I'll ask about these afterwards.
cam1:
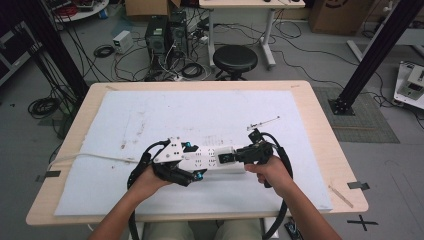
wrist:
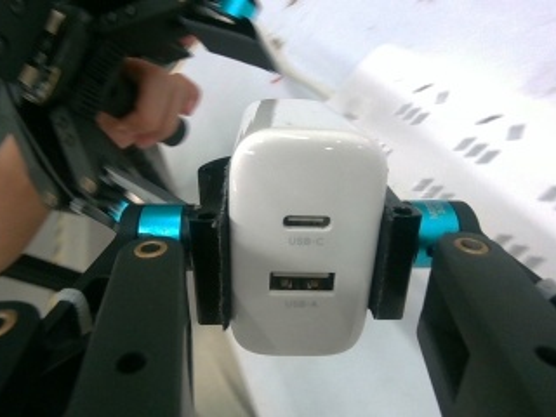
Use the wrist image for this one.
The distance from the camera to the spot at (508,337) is 6 centimeters.
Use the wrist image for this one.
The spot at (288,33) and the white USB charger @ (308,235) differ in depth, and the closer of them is the white USB charger @ (308,235).
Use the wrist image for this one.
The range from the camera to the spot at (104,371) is 5 centimeters.
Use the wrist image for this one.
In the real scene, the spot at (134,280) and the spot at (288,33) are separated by 36 centimeters, point to point.
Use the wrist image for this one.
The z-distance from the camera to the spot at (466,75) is 19 centimeters.
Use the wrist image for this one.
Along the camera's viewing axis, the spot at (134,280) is 7 centimeters out.
